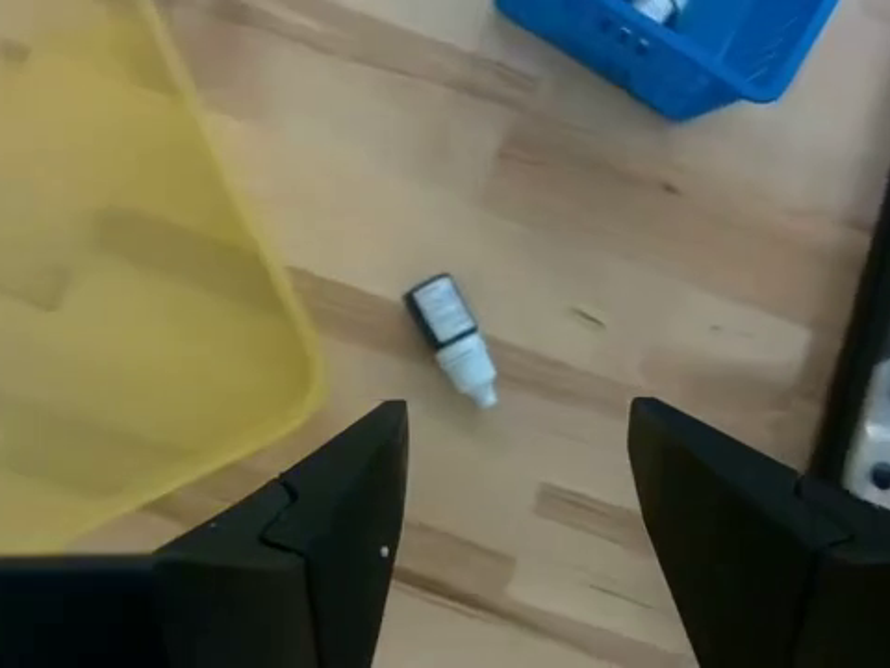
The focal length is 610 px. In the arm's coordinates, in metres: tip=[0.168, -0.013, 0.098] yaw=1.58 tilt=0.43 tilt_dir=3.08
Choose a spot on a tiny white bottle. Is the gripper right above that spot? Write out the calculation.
Tiny white bottle: at (447, 338)
Spot straight below the gripper: (493, 407)
Offset right in the image ≈ -0.017 m
Offset up in the image ≈ 0.024 m
Image right, in the arm's axes = (cos(yaw), sin(yaw)) = (cos(1.58), sin(1.58)) = (-0.009, 1.000)
Image up, in the arm's axes = (-sin(yaw), cos(yaw)) = (-1.000, -0.009)
Move = offset right × image right + offset up × image up = -0.017 × (-0.009, 1.000) + 0.024 × (-1.000, -0.009) = (-0.024, -0.017) m
New position = tip + move = (0.168, -0.013) + (-0.024, -0.017) = (0.144, -0.030) m
Distance to move = √((-0.024)² + (-0.017)²) = 0.029 m
Lined up (within 0.02 m)? 0.029 ≥ 0.02, so no
